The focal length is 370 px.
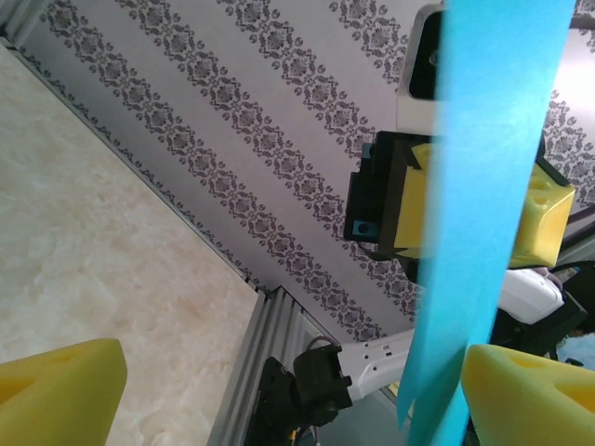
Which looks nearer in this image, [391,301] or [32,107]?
[32,107]

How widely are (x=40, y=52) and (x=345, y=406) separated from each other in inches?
32.17

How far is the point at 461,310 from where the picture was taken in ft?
0.30

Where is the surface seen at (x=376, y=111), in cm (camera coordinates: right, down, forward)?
(15.7, -21.1, 67.0)

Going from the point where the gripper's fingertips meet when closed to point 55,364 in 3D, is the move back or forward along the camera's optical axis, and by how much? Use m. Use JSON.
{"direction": "back", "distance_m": 0.018}

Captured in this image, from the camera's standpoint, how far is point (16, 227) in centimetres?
42.8

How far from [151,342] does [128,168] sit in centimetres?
34.1

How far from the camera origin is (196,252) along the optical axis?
0.67 metres

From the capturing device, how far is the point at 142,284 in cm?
52.5

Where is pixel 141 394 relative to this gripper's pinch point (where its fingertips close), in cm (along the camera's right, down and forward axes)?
(-17.5, 16.2, 32.9)

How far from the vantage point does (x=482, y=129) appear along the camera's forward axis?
0.08 m

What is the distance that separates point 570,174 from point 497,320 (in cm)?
38.5

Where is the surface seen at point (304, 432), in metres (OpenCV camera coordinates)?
(0.019, 0.308, 0.542)

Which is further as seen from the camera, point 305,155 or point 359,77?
point 305,155

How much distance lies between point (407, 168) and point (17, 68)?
28.28 inches

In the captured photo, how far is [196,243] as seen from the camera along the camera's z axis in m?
0.69

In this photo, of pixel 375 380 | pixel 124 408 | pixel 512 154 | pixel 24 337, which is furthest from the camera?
pixel 375 380

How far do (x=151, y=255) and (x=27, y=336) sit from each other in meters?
0.23

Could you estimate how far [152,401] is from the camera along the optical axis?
0.43 metres

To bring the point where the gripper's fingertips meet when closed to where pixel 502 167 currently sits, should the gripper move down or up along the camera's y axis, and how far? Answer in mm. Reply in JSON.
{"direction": "up", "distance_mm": 47}

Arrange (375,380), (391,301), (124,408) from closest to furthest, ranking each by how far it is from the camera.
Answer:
(124,408)
(375,380)
(391,301)

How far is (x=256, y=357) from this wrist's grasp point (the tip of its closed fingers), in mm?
564

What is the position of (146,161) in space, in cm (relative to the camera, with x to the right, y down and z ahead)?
(-29.9, -13.4, 75.2)

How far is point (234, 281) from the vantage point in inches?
28.09

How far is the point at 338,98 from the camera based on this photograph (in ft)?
2.19

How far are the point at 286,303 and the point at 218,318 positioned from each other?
232 mm

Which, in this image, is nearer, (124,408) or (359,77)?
(124,408)
